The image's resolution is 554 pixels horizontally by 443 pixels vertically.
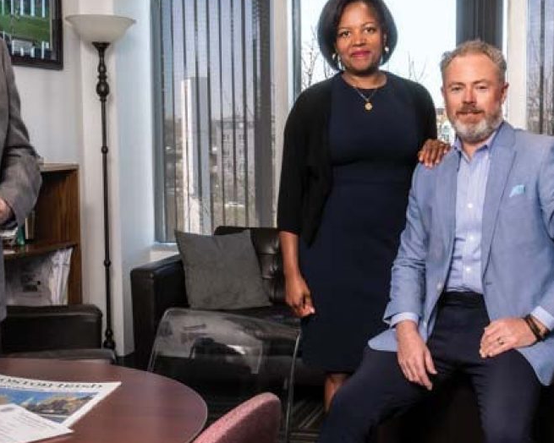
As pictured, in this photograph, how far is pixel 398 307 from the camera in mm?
2633

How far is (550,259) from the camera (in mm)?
2518

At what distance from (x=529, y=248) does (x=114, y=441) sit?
1334 millimetres

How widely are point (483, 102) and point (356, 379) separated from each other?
791mm

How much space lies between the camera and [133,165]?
5498 millimetres

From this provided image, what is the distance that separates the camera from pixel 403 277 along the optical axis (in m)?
2.68

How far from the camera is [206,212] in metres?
5.72

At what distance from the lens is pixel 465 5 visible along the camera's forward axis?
17.3ft

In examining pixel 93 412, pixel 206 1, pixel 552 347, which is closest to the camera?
pixel 93 412

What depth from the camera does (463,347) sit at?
252 cm

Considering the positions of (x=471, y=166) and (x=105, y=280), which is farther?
(x=105, y=280)

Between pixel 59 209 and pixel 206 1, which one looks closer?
pixel 59 209

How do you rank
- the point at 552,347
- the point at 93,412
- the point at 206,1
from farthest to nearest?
the point at 206,1 > the point at 552,347 > the point at 93,412

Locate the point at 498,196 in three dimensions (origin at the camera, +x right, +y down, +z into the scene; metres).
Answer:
(0.57, -0.06, 2.50)

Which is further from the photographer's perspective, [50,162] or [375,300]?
[50,162]

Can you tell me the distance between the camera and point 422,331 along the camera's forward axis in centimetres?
259

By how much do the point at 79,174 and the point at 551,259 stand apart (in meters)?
3.13

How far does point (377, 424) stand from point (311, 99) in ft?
3.11

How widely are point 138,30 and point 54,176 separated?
121 cm

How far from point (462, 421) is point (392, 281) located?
0.48 meters

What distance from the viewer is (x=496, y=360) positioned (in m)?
2.43

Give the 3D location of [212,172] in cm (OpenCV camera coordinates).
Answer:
(-36, -28, 570)

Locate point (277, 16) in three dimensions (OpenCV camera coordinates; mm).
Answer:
(5, -1123, 5452)
